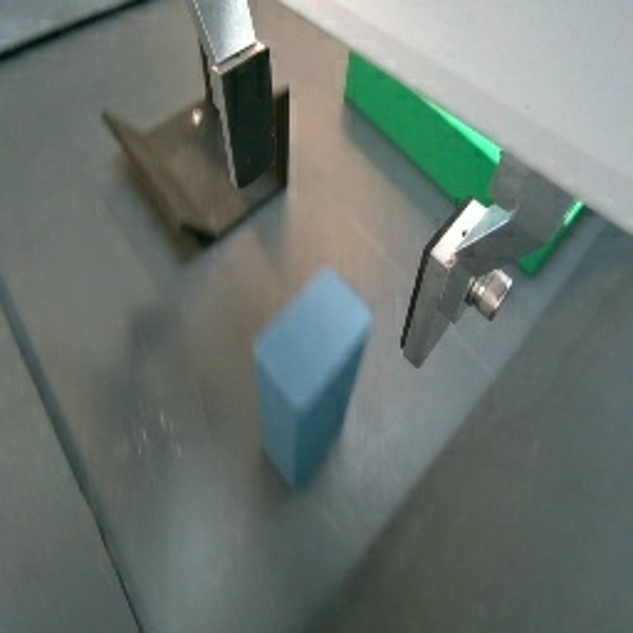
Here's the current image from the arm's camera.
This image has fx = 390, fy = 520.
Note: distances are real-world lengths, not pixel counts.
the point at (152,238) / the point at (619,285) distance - 14 inches
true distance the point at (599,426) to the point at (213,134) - 13 inches
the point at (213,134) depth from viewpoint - 14 inches
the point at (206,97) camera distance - 15 inches
